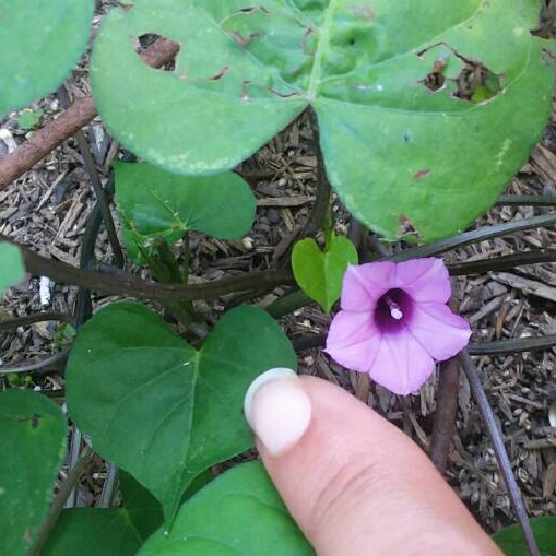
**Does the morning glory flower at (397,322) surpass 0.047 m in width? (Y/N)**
N.

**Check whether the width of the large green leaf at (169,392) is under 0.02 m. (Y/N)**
N.

